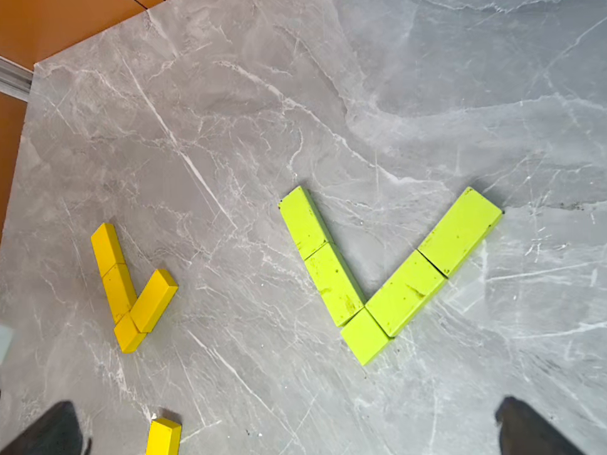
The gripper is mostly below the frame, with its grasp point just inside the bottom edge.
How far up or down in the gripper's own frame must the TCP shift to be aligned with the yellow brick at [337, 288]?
down: 145 mm
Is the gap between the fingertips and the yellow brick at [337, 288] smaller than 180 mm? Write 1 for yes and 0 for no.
0
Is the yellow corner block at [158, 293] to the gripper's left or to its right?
left
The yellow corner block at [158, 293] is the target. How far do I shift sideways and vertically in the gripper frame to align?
left: 149 mm, down: 223 mm
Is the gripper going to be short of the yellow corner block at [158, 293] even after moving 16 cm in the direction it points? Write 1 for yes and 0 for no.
1
